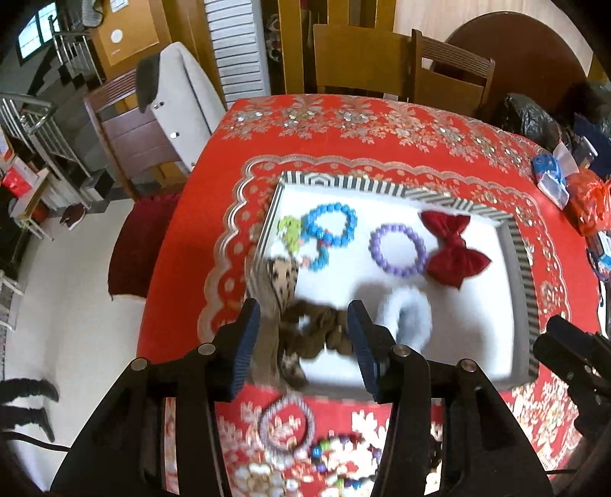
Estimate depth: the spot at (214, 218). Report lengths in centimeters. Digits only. 28.3
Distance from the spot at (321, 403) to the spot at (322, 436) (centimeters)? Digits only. 3.4
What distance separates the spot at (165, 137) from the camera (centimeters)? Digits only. 62.5
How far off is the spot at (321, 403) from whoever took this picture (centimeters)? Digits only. 17.9
